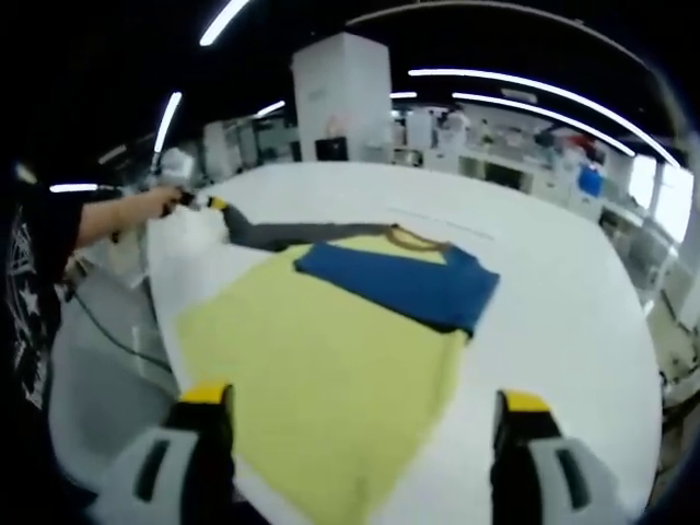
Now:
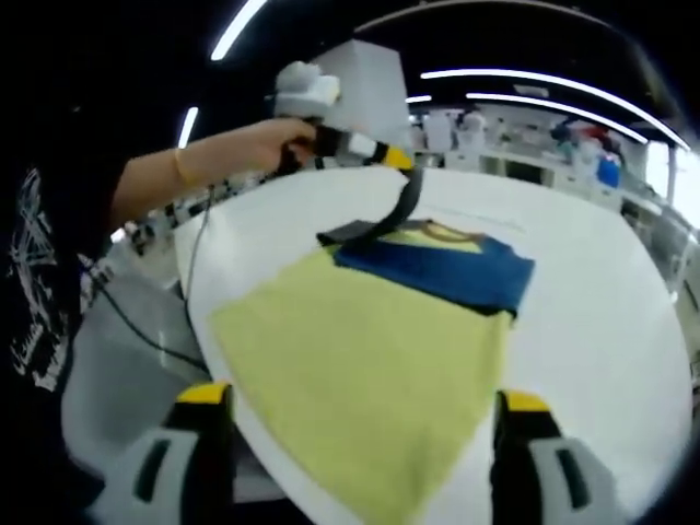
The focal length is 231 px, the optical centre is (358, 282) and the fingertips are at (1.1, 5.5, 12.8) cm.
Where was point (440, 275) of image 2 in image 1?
[399, 287]
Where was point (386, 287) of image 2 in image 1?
[344, 297]
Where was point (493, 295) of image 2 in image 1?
[451, 312]
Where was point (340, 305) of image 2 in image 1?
[297, 315]
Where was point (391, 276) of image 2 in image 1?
[349, 286]
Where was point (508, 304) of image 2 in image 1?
[464, 323]
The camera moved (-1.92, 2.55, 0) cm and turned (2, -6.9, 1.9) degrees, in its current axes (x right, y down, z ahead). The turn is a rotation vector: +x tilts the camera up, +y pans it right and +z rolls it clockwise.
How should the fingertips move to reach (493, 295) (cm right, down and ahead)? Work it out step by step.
Match in image 1: (451, 312)
Lens distortion: significant, but it mostly cancels in the depth
Corrected for the turn = (451, 312) rotated by (-2, 6.9, -1.9) degrees = (487, 318)
Shift in y = 318 - 295 = 23 px
Pixels from centre = 318 - 282 = 36 px
Depth = (focal length * move down - pixels from centre * move ahead) / shift = (231 * 2.55 - 36 * 0) / 23 = (589.05 - 0) / 23 = 589.05 / 23 = 25.6 cm
Right of the camera: about 17.1 cm
Down from the camera: about 1.7 cm
Offset = (right, down, depth) - fingertips = (17.1, 1.7, 25.6) - (1.1, 5.5, 12.8) = (16.0, -3.8, 12.8) cm
Between the fingers? no
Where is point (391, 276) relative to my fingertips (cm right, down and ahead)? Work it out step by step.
Match in image 1: (349, 286)
Lens distortion: small
Corrected for the turn = (349, 286) rotated by (-2, 6.9, -1.9) degrees = (377, 294)
Shift in y = 294 - 276 = 18 px
Pixels from centre = 294 - 282 = 12 px
Depth = (focal length * move down - pixels from centre * move ahead) / shift = (231 * 2.55 - 12 * 0) / 18 = (589.05 - 0) / 18 = 589.05 / 18 = 32.7 cm
Right of the camera = (x - centre x) * depth / focal length = (391 - 358) * 32.7 / 231 = 4.7 cm
Down from the camera = (y - centre y) * depth / focal length = (276 - 282) * 32.7 / 231 = -0.8 cm
Offset = (right, down, depth) - fingertips = (4.7, -0.8, 32.7) - (1.1, 5.5, 12.8) = (3.6, -6.3, 19.9) cm
Between the fingers? no
